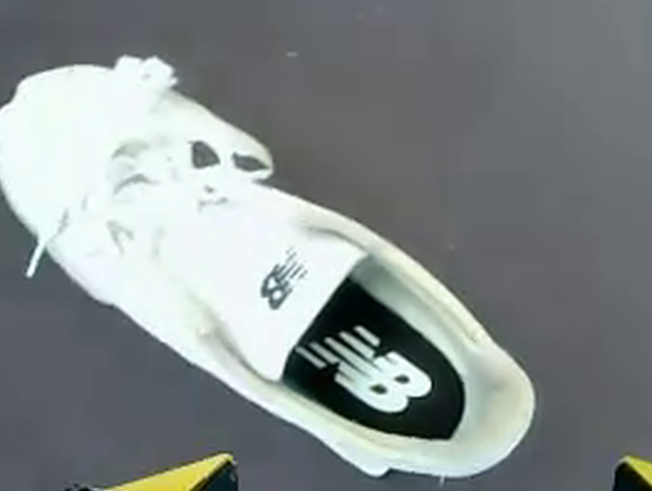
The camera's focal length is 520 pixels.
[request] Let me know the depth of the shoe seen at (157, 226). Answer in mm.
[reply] Looks like 204 millimetres.
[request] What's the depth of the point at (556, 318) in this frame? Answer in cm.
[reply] About 28.4 centimetres.
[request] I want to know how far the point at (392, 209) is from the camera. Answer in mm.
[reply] It's roughly 287 millimetres from the lens.
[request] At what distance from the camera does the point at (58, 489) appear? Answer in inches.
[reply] 9.7 inches from the camera.
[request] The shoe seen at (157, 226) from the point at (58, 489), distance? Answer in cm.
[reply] About 17.1 centimetres.
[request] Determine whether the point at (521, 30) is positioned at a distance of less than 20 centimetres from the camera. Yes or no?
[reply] No.
